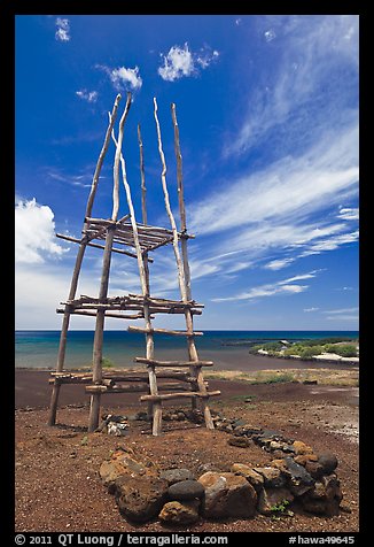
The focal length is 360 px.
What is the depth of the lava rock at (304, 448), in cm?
682.2
